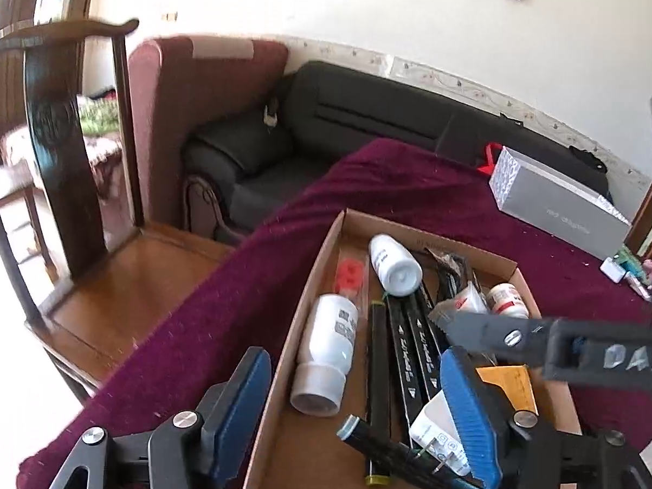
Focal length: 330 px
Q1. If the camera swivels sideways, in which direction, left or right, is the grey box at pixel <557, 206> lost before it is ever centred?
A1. Left.

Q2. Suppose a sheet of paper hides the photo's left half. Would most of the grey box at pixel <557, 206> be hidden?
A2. No.

